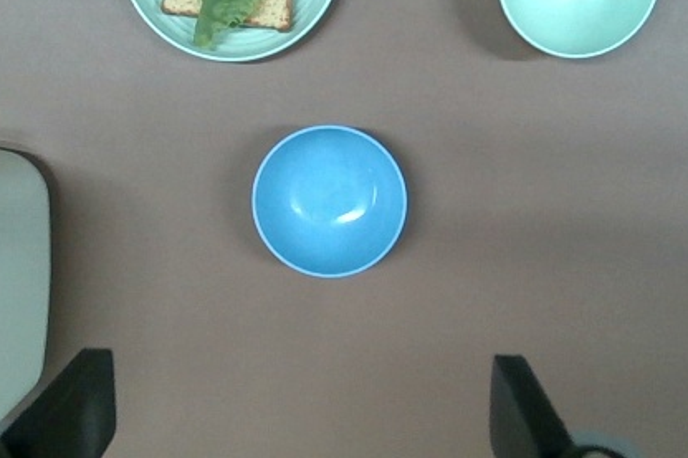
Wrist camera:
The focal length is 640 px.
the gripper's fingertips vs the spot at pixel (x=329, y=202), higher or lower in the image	lower
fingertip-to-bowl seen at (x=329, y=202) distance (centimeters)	44.5
